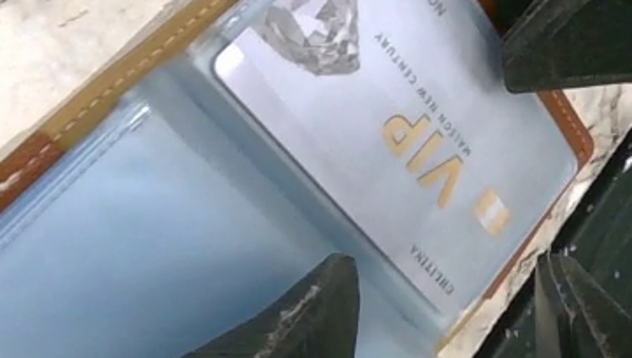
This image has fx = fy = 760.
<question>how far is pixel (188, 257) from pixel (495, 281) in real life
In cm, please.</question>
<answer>8.5 cm.</answer>
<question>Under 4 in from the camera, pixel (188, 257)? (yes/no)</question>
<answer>No.</answer>
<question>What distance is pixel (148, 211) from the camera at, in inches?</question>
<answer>5.9 in.</answer>
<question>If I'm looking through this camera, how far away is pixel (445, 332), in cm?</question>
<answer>18.9 cm.</answer>
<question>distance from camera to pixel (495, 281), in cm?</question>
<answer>19.9 cm.</answer>
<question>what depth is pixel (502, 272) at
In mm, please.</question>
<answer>199 mm.</answer>
